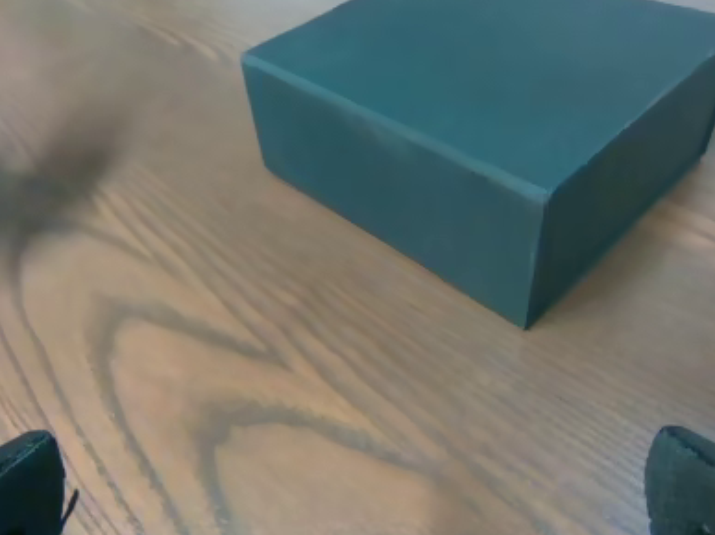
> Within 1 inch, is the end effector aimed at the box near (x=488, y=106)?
No
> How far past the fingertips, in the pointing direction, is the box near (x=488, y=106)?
20.5 centimetres
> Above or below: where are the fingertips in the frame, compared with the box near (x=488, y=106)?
Below
